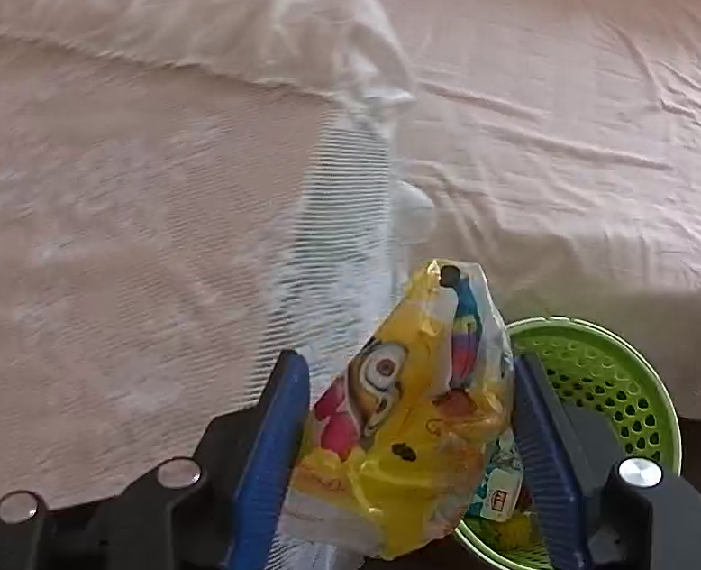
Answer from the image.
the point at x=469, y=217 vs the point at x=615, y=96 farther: The point at x=615, y=96.
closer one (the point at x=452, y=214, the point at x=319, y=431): The point at x=319, y=431.
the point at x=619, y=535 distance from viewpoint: 2.6 in.
